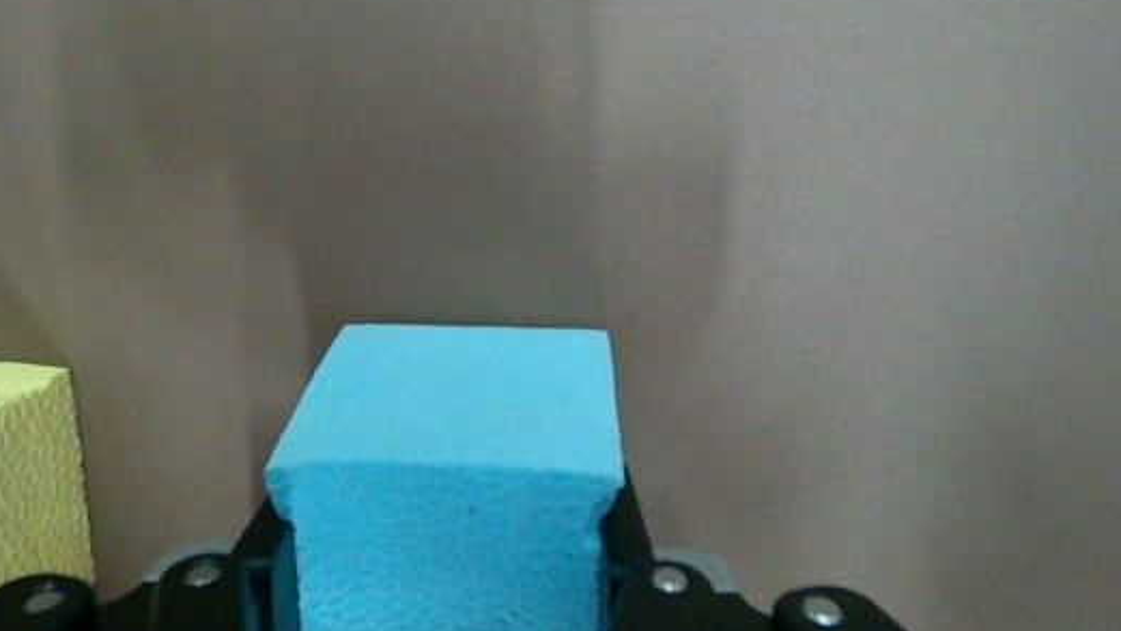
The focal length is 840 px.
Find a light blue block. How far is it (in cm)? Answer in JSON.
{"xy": [444, 472], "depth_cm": 13.2}
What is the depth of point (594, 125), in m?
0.176
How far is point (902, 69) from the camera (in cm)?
16.9
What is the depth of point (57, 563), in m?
0.192
